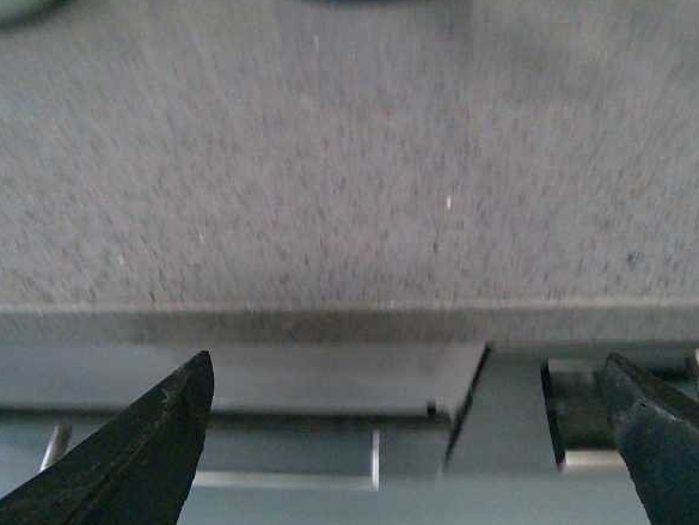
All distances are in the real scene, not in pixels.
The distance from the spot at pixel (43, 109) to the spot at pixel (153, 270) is 15.1 centimeters.
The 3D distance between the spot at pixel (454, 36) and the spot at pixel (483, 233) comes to 14.5 centimeters.
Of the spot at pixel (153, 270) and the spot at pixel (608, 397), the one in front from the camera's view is the spot at pixel (608, 397).
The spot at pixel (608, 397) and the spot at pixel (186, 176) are 21.1 centimeters apart.
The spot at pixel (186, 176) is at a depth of 24.2 centimeters.
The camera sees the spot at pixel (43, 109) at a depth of 28.3 centimeters.
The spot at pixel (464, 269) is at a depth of 19.9 centimeters.
